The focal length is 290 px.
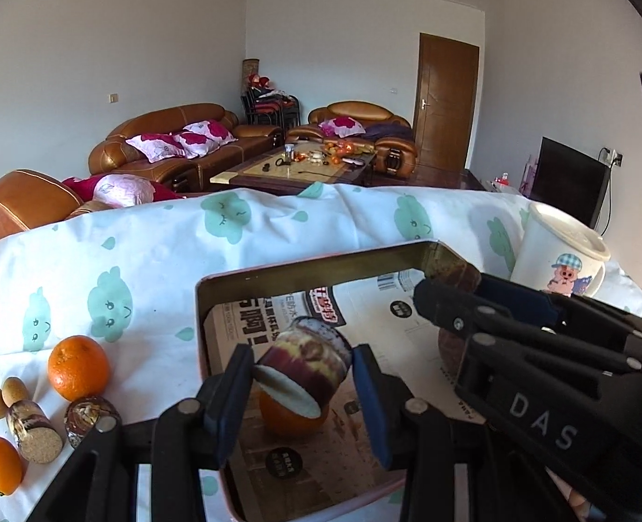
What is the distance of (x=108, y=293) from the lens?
0.613ft

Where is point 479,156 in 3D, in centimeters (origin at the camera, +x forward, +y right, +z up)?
(343.6, 227.4, 150.4)

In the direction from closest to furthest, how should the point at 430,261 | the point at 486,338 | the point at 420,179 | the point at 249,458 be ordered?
the point at 486,338
the point at 249,458
the point at 430,261
the point at 420,179

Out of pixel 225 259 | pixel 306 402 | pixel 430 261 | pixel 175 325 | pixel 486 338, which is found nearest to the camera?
pixel 486 338

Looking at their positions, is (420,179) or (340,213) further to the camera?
(420,179)

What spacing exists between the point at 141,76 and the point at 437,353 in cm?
324.7

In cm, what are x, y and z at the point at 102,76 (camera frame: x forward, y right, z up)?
(157.4, -188.8, 171.1)

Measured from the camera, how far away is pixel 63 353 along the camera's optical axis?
0.386 ft

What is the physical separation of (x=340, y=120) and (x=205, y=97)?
1.76 m

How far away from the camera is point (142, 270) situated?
0.20 m

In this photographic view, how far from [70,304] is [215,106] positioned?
11.766ft

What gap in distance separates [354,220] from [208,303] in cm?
14.3

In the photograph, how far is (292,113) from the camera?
3755mm

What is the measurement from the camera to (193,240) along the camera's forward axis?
215mm

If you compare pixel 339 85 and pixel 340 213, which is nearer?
pixel 340 213

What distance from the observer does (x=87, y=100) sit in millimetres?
1531

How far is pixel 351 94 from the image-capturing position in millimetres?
3664

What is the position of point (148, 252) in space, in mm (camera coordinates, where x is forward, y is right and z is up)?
(202, -139, 9)

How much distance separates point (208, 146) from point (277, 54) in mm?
2469

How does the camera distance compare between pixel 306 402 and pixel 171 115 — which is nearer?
pixel 306 402

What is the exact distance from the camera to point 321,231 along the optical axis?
23.9 cm

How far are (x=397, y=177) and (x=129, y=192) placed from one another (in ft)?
9.25

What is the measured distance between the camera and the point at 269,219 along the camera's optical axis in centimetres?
23.5
